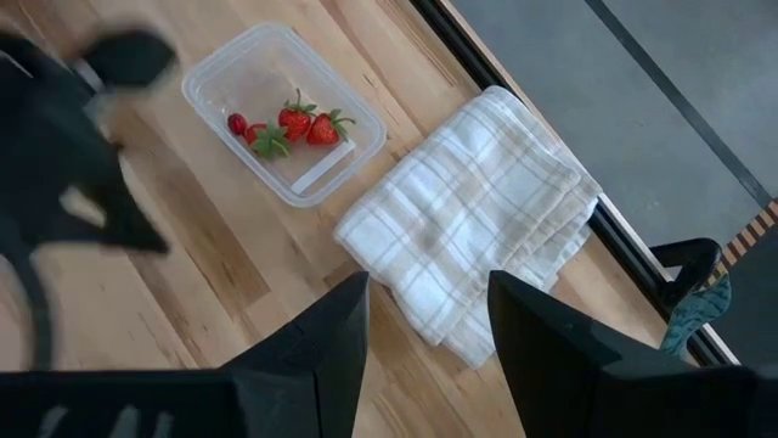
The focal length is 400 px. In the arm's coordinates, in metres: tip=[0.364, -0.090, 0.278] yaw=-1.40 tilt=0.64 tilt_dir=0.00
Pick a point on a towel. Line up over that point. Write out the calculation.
Towel: at (468, 237)
Going straight down, the gripper lands at: (372, 318)
Error right in the picture: about 0.093 m
Error up in the picture: about 0.078 m
Picture right, in the arm's axes = (cos(yaw), sin(yaw)) = (cos(-1.40), sin(-1.40)) = (0.170, -0.985)
Picture up, in the arm's axes = (-sin(yaw), cos(yaw)) = (0.985, 0.170)
Move = error right * picture right + error up * picture up = 0.093 * (0.170, -0.985) + 0.078 * (0.985, 0.170) = (0.093, -0.078) m
New position = tip + move = (0.364, -0.090) + (0.093, -0.078) = (0.457, -0.168) m
Distance to move = sqrt(0.093^2 + (-0.078)^2) = 0.121 m
Lined up already (within 0.02 m)? 0.121 >= 0.02, so no
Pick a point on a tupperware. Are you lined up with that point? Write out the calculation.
Tupperware: at (237, 73)
Going straight down, the gripper lands at: (372, 318)
Error right in the picture: about -0.147 m
Error up in the picture: about 0.244 m
Picture right, in the arm's axes = (cos(yaw), sin(yaw)) = (cos(-1.40), sin(-1.40)) = (0.170, -0.985)
Picture up, in the arm's axes = (-sin(yaw), cos(yaw)) = (0.985, 0.170)
Move = error right * picture right + error up * picture up = -0.147 * (0.170, -0.985) + 0.244 * (0.985, 0.170) = (0.215, 0.186) m
New position = tip + move = (0.364, -0.090) + (0.215, 0.186) = (0.579, 0.096) m
Distance to move = sqrt(0.215^2 + 0.186^2) = 0.284 m
Lined up (within 0.02 m)? 0.284 >= 0.02, so no
